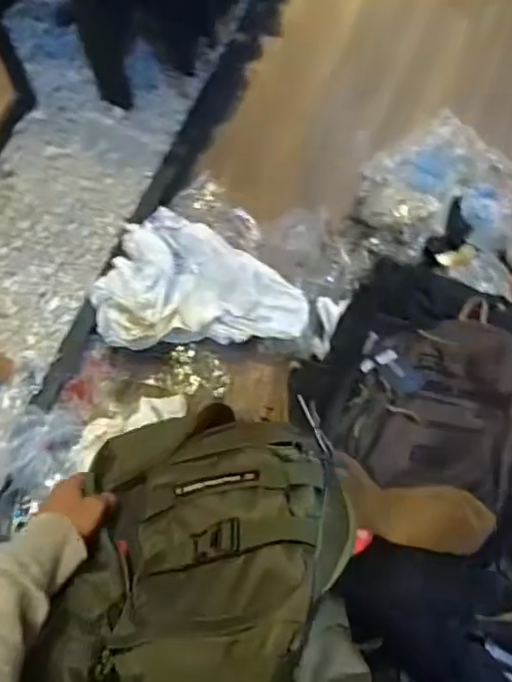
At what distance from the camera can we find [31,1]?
185.4cm

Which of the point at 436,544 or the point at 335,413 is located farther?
the point at 335,413

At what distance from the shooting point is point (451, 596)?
1089mm

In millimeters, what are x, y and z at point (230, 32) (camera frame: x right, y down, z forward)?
(-73, -873, 1835)

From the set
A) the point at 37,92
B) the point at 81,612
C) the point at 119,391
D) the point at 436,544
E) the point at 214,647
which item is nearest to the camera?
the point at 214,647

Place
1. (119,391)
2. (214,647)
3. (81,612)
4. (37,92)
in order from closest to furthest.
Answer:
(214,647) → (81,612) → (119,391) → (37,92)

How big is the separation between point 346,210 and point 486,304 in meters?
0.605

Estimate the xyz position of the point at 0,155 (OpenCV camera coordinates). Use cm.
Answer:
(-67.9, -48.4, 166.7)

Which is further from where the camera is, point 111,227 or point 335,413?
point 111,227

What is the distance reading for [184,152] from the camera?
1708 millimetres

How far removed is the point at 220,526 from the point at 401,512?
628 mm

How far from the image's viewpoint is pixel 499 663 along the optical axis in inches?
44.40

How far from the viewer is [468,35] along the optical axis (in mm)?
2026

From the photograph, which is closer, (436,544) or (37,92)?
(436,544)

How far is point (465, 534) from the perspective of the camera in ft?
3.358

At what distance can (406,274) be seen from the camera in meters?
1.356

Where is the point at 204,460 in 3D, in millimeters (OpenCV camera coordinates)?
(-51, 120, 588)

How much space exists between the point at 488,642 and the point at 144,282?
3.454 ft

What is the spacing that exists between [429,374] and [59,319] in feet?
2.932

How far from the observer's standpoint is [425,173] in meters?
1.795

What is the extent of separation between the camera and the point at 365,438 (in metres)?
1.220

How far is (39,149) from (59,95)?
0.552 feet

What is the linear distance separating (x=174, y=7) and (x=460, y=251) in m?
0.832
